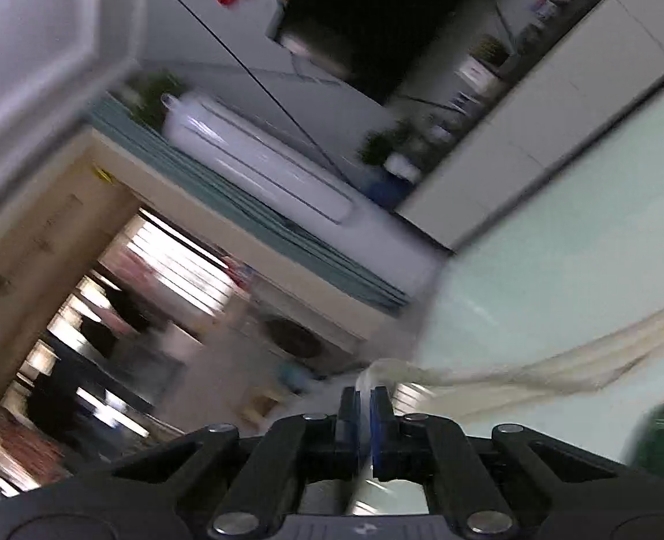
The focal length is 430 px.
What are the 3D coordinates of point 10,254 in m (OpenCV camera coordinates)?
(-2.623, -0.173, 2.797)

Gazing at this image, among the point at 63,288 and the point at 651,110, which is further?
the point at 63,288

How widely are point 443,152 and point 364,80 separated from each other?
563mm

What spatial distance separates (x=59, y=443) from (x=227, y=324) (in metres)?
1.872

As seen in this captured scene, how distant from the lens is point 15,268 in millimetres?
2918

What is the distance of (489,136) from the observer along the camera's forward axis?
179.8cm

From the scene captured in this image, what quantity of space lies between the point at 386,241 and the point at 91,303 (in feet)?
8.841

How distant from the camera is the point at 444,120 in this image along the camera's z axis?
2.182 m

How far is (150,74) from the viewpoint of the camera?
2.812 metres

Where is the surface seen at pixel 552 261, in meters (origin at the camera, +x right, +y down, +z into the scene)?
(0.282, -0.014, 0.507)

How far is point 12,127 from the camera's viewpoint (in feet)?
7.312

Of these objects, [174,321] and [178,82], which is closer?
[178,82]

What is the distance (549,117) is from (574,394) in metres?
1.630

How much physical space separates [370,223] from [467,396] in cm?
198.2

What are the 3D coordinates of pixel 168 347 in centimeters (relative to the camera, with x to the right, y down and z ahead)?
(-142.7, 65.2, 353.9)

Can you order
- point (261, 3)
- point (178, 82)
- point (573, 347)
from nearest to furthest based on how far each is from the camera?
point (573, 347)
point (261, 3)
point (178, 82)

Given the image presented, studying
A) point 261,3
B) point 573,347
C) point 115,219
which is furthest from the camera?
point 115,219

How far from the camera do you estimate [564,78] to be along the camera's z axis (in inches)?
56.94

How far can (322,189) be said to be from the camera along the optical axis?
2.473m

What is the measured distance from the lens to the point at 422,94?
2153 millimetres

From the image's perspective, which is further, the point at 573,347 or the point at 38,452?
the point at 38,452

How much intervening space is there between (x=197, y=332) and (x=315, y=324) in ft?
4.272

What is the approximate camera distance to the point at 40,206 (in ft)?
9.270
